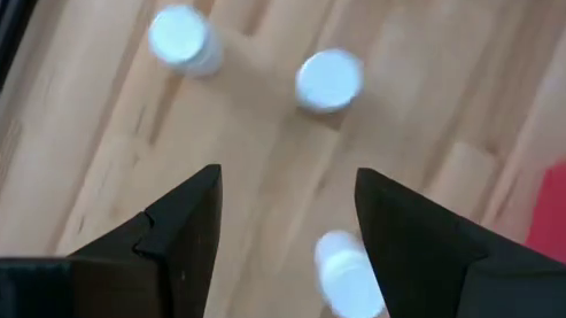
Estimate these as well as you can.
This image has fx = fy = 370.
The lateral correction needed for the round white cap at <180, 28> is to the left.
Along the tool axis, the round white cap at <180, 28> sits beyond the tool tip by 14.9 cm.
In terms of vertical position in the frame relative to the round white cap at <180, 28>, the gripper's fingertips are further down.
